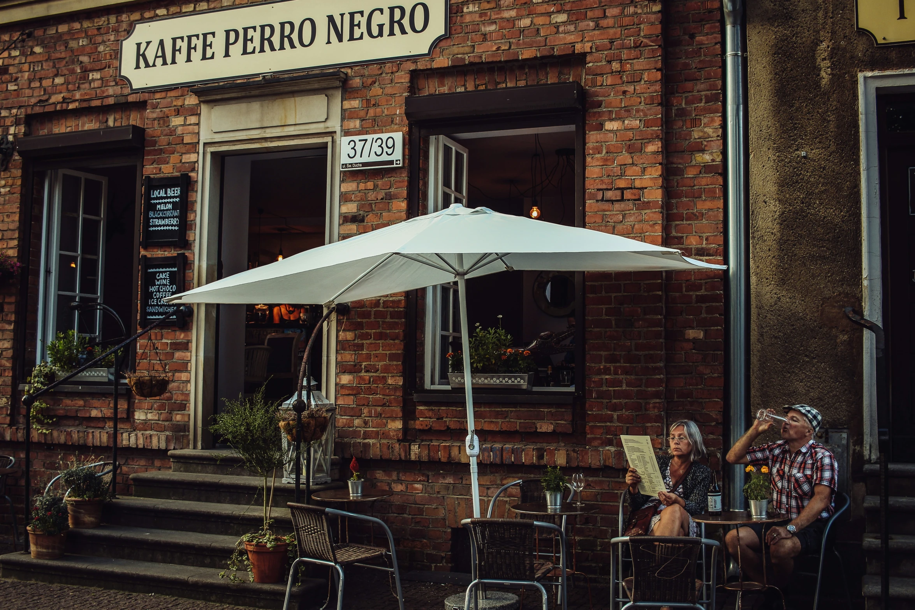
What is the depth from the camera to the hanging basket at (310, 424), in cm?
569.1
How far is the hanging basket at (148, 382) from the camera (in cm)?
667.2
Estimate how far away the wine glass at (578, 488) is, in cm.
539.1
